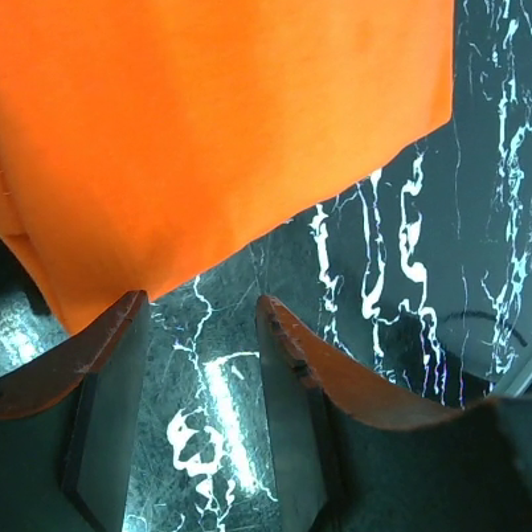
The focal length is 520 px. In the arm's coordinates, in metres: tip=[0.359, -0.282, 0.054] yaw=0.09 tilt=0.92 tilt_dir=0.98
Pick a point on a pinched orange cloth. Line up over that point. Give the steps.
Pinched orange cloth: at (143, 90)
Spot straight below the gripper: (163, 295)
Offset right in the picture: about -0.010 m
Offset up in the picture: about 0.061 m
Picture right, in the arm's axes = (cos(yaw), sin(yaw)) = (cos(0.09), sin(0.09)) = (0.996, 0.090)
Picture up, in the arm's axes = (-sin(yaw), cos(yaw)) = (-0.090, 0.996)
Move = offset right * picture right + offset up * picture up = -0.010 * (0.996, 0.090) + 0.061 * (-0.090, 0.996) = (-0.015, 0.060) m
Goal = tip + move = (0.359, -0.282) + (-0.015, 0.060) = (0.344, -0.222) m
Length of the move = sqrt((-0.015)^2 + 0.060^2) = 0.062 m
Lined up before moving (within 0.02 m)? 0.062 >= 0.02, so no
